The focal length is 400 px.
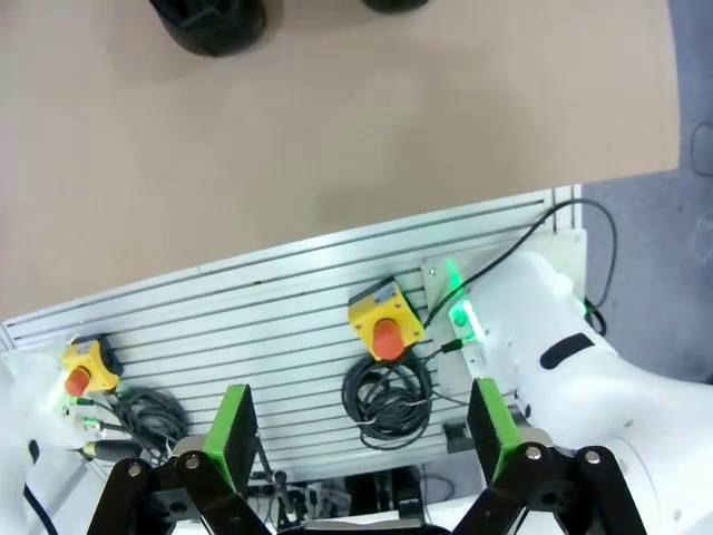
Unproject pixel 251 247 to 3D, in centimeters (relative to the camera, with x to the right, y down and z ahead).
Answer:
(-9.8, -2.7, 36.8)

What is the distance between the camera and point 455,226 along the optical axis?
501mm

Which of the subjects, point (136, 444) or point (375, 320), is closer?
point (375, 320)

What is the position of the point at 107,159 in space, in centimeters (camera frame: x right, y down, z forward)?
(-23.3, -10.9, 31.9)

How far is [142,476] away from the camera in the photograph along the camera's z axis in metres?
0.085

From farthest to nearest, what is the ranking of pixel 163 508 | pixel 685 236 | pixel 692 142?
pixel 685 236 > pixel 692 142 > pixel 163 508

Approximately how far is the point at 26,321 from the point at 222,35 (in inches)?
25.77

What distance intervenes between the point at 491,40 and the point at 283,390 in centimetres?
55.9

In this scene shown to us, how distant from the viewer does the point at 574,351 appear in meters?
0.346

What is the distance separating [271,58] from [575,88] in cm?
26.9

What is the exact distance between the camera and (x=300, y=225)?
0.360 metres

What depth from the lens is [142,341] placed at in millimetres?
576

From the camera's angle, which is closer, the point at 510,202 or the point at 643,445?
the point at 643,445

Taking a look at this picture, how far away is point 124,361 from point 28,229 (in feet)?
1.049

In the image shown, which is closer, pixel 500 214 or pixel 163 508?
pixel 163 508

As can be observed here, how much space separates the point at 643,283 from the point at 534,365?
4.992ft

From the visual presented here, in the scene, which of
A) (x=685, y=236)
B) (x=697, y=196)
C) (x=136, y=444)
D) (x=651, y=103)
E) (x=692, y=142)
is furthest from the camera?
(x=685, y=236)

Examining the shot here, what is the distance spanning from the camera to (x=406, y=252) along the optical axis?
1.700 ft

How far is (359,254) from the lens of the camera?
521mm

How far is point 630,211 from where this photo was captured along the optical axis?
4.271ft

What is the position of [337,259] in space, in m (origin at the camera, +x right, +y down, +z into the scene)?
(-0.025, -0.023, 0.524)

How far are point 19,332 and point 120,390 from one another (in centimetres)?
23.9

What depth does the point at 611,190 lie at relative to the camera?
4.150 feet
